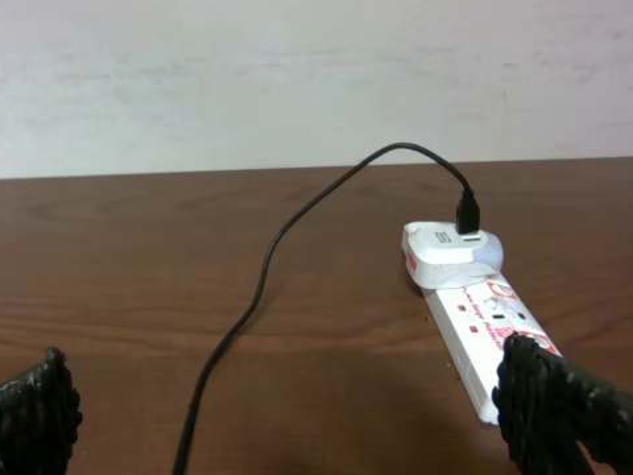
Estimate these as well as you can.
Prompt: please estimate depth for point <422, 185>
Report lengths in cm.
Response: 56.4

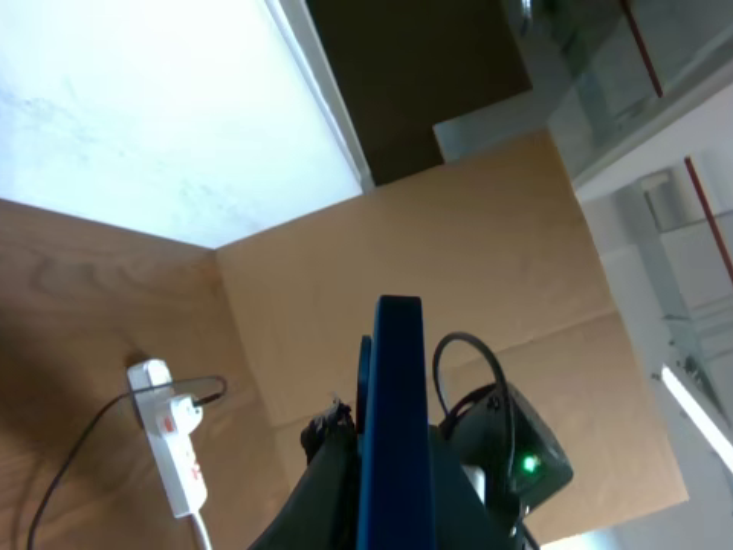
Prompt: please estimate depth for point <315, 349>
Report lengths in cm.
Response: 106.0

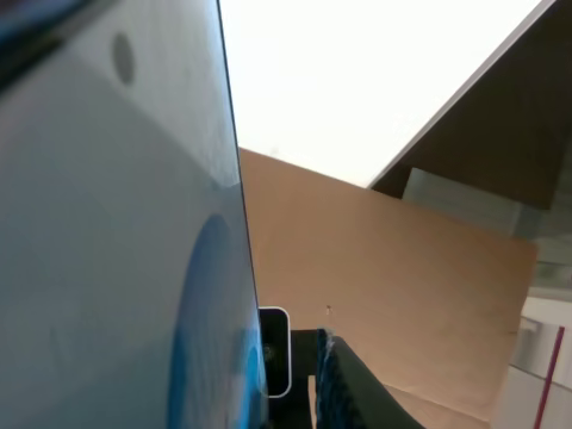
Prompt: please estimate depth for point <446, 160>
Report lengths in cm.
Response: 91.6

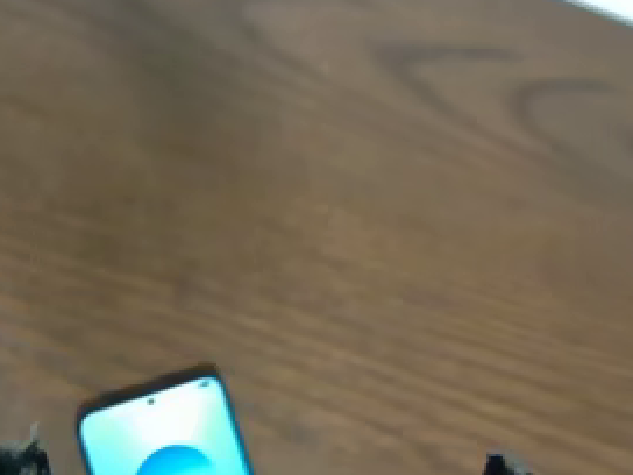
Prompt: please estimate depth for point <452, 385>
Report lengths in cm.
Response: 44.2

